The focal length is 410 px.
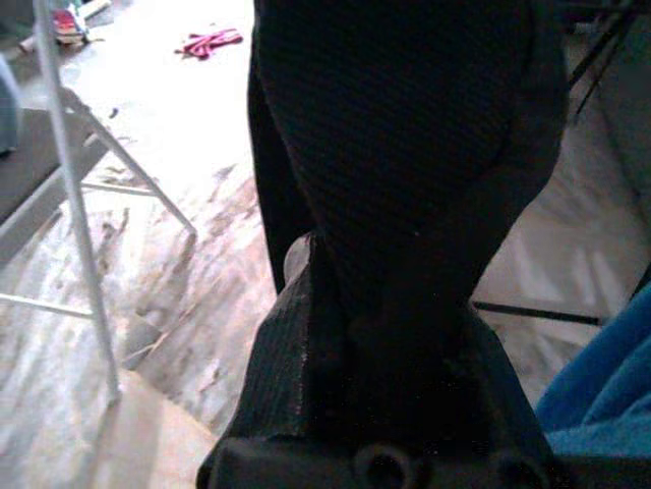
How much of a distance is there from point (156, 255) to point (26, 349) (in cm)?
32.6

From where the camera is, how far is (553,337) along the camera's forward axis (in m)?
0.823

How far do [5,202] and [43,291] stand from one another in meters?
0.478

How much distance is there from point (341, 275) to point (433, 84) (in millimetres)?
32

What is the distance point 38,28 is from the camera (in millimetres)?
529

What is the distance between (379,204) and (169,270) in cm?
99.5

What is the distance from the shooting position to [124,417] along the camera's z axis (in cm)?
78.4

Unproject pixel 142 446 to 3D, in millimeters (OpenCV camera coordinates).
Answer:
(-336, 381, 750)

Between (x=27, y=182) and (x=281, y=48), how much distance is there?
0.687 meters

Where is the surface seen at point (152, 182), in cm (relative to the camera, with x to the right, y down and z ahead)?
(-35.2, -11.4, 83.0)

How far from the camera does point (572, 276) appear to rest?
893mm

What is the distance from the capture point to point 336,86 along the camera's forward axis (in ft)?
0.201

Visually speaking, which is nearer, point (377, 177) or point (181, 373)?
point (377, 177)

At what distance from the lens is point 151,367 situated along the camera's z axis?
2.754 ft

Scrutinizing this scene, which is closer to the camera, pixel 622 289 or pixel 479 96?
pixel 479 96

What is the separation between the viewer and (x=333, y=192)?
0.205 ft

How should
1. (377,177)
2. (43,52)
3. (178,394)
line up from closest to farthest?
1. (377,177)
2. (43,52)
3. (178,394)

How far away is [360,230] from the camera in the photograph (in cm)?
6.1

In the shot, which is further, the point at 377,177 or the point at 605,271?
the point at 605,271

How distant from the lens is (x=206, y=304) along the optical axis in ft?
3.016

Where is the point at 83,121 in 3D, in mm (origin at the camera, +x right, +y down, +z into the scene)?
(-373, -181, 630)

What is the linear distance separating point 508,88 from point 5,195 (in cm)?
71.2

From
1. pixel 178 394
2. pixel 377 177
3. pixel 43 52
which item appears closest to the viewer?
pixel 377 177
